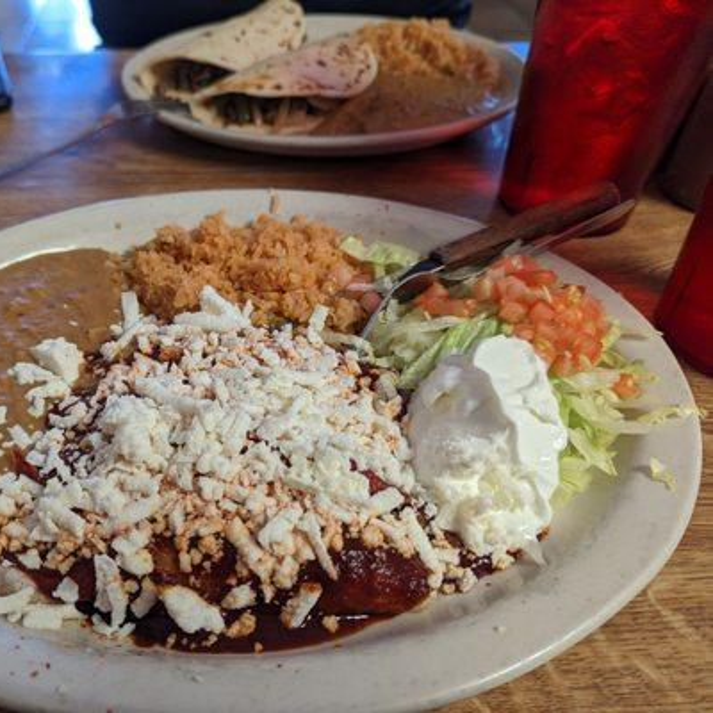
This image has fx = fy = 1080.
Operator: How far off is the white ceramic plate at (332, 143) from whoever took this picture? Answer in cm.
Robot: 67.9 centimeters.
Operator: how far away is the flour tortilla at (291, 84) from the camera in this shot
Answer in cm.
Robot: 72.7 centimeters.
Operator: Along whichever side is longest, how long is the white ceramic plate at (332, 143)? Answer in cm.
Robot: 24.6 centimeters.
